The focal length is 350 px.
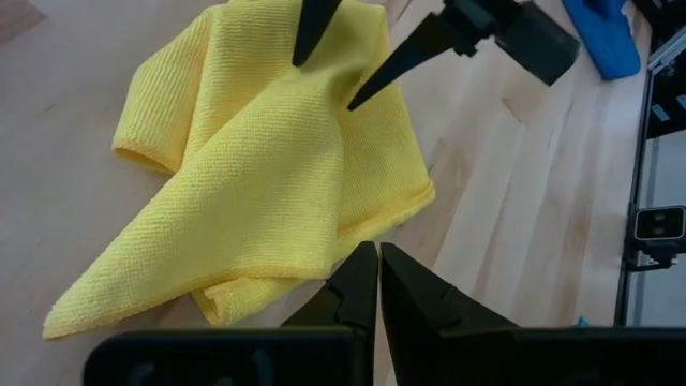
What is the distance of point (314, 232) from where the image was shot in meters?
0.160

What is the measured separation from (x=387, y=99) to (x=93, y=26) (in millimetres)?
144

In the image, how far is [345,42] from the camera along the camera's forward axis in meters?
0.183

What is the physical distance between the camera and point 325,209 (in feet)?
0.533

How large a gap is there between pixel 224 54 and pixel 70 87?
65mm

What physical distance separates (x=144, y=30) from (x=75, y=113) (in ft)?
0.160

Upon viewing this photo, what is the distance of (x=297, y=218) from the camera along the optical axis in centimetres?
15.9

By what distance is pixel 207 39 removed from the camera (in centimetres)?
15.7

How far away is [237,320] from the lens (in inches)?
5.91

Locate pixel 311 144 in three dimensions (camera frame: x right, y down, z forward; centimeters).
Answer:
(-1.6, -2.4, 16.0)

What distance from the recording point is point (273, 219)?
15.6 centimetres

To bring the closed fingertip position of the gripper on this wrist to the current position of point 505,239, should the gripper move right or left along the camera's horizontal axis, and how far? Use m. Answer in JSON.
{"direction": "right", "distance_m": 0.098}

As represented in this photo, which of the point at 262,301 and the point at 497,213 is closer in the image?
the point at 262,301

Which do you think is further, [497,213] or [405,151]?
[497,213]

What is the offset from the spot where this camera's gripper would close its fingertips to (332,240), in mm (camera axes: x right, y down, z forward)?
(-16, 1, 54)

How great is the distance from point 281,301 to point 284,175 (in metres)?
0.062

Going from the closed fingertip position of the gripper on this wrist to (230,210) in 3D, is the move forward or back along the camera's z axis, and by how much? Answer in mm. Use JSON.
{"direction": "forward", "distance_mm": 35}

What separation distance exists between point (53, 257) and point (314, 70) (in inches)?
5.45

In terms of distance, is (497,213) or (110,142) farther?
(497,213)

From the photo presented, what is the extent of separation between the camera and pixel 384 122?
0.649 feet

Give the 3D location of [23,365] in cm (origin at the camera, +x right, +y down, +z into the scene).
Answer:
(-11.9, 6.2, 12.7)

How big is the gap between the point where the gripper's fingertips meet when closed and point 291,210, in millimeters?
62

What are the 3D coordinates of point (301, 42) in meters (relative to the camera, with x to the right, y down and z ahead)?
(-0.021, -0.073, 0.162)

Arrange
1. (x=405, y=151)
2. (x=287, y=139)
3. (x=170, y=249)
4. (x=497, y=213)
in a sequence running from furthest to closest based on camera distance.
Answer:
(x=497, y=213) → (x=405, y=151) → (x=287, y=139) → (x=170, y=249)

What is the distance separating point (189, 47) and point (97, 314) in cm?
11.4

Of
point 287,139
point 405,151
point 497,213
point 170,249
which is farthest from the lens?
point 497,213

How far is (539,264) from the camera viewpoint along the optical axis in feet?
0.813
